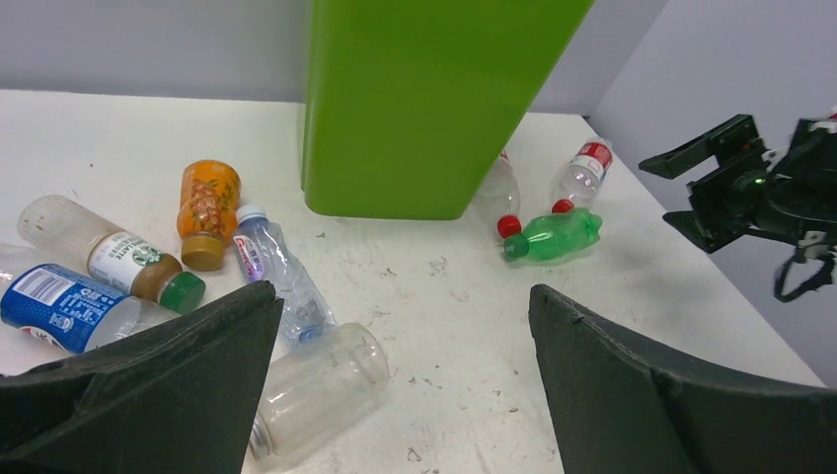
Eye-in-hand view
> To slide the red cap @ (509, 227) horizontally in the image until it touches the white cap @ (248, 211), which way does the red cap @ (509, 227) move, left or right?
a. right b. left
b
> After rotating the picture a whole turn, is the white cap @ (248, 211) on the left or right of the blue label @ (56, 303)?
a. right b. left
a
> If this image had been mistakenly mirrored left-to-right, on which side of the red cap @ (509, 227) would the blue label @ (56, 303) appear, right or left?
a. right b. left
a
> By the rule that equal-sized things look smaller with distance, which of two equal-sized objects at these positions would seem smallest, the green bottle @ (556, 234) or the blue label @ (56, 303)?
a. the green bottle b. the blue label
a
> Would `dist(the green bottle @ (556, 234)) > dist(the blue label @ (56, 303))` evaluate to true, with dist measured from the camera?
a. no b. yes
b
